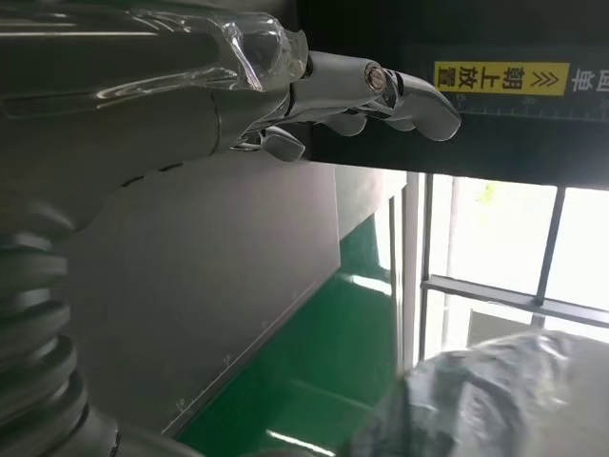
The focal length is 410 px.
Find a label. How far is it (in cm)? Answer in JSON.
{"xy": [520, 78], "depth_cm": 30.4}
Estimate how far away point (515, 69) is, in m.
0.30
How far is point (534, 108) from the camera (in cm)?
30.8
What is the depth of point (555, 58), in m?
0.29
